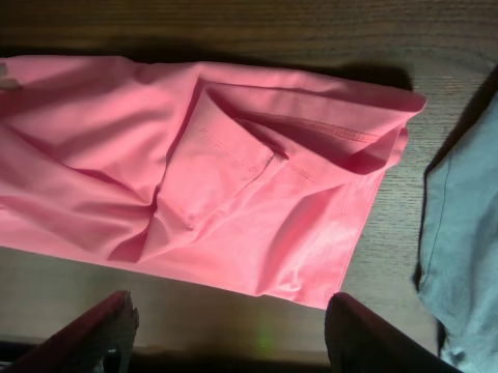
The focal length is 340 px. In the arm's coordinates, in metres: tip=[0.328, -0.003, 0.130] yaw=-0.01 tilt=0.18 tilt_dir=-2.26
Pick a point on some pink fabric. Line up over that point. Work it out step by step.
Pink fabric: pixel (183, 171)
Where the gripper would land: (252, 144)
Error right in the picture: about -0.042 m
Error up in the picture: about -0.023 m
Picture right, in the arm's axes = (cos(yaw), sin(yaw)) = (cos(-0.01), sin(-0.01)) = (1.000, -0.010)
Picture up, in the arm's axes = (-sin(yaw), cos(yaw)) = (0.010, 1.000)
Move = error right * picture right + error up * picture up = -0.042 * (1.000, -0.010) + (-0.023) * (0.010, 1.000) = (-0.042, -0.023) m
New position = tip + move = (0.328, -0.003) + (-0.042, -0.023) = (0.286, -0.026) m
Length of the move = sqrt((-0.042)^2 + (-0.023)^2) = 0.048 m
Lined up to begin with (within 0.02 m)? 0.048 >= 0.02, so no
